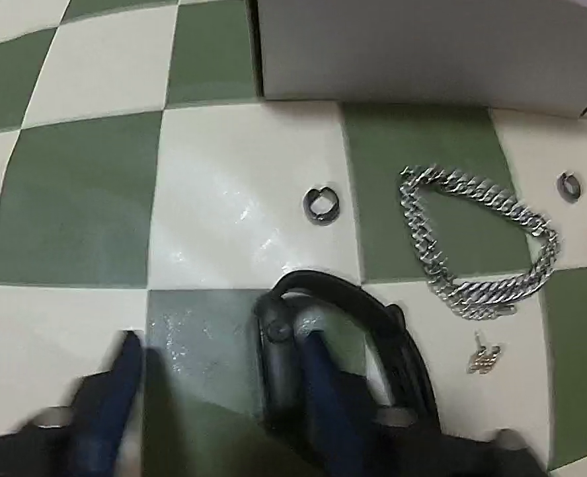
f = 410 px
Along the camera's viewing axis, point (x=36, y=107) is 16.1cm out.
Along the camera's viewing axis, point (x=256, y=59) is 14.4cm out.
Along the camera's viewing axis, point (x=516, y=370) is 12.8cm out.
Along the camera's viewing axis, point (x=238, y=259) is 13.9cm out.
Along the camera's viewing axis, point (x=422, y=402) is 11.4cm out.
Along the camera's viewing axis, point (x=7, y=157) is 15.0cm out.
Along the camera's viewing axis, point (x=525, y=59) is 14.0cm out.
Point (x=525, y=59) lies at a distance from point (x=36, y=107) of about 22.6cm.
